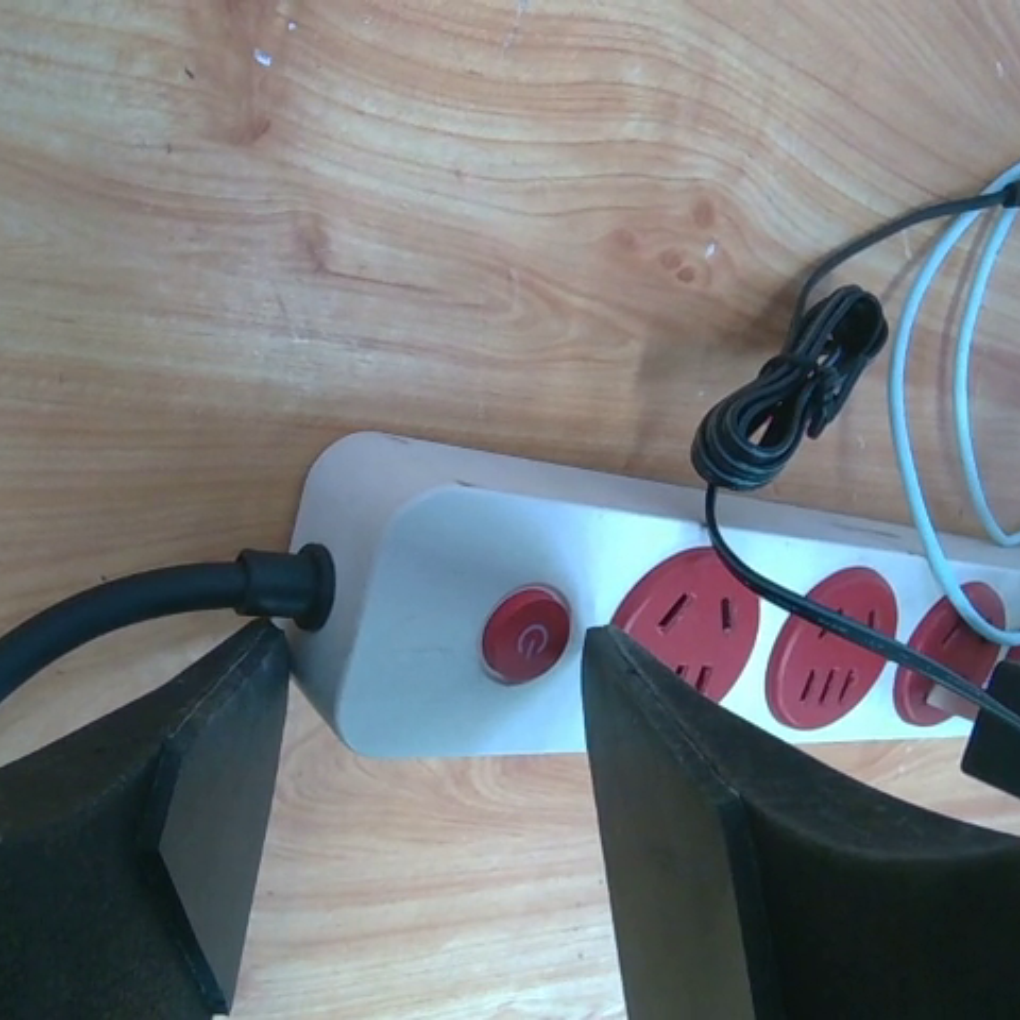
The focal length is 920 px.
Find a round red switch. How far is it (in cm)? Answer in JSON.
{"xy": [528, 625], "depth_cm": 14.6}
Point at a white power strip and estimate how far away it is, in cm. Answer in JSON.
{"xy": [466, 532], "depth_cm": 13.7}
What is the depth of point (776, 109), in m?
0.174
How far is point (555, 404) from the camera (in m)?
0.172
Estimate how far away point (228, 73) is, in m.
0.127
